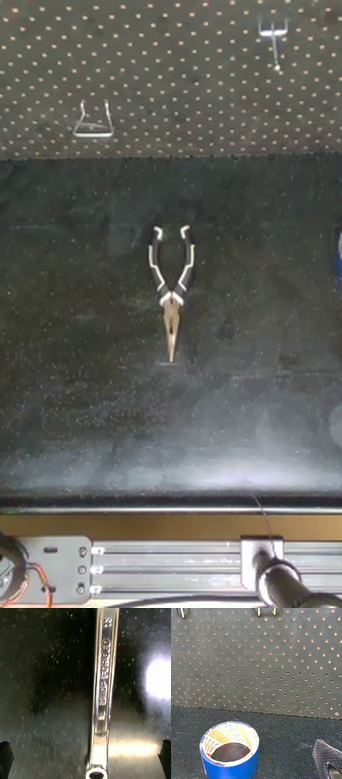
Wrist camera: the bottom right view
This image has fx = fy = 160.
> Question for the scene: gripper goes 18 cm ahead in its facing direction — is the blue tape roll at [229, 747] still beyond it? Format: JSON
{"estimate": false}
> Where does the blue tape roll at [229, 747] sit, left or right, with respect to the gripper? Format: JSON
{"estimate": "left"}
